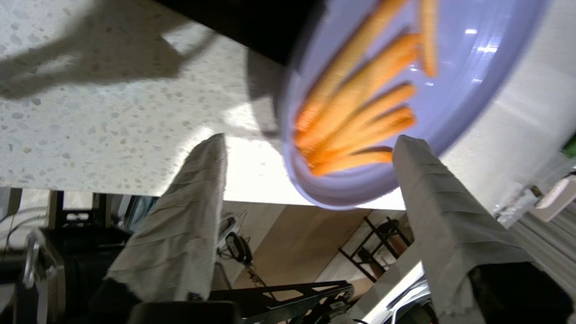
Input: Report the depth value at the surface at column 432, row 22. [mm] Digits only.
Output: 191
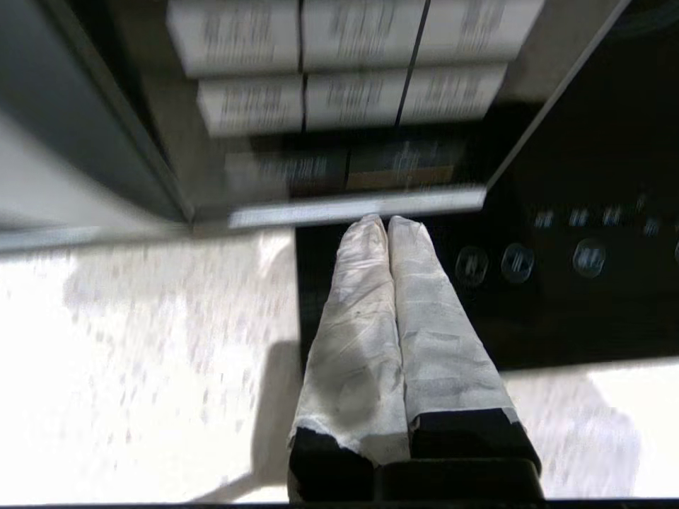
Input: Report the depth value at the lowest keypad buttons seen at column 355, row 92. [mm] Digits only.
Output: 100
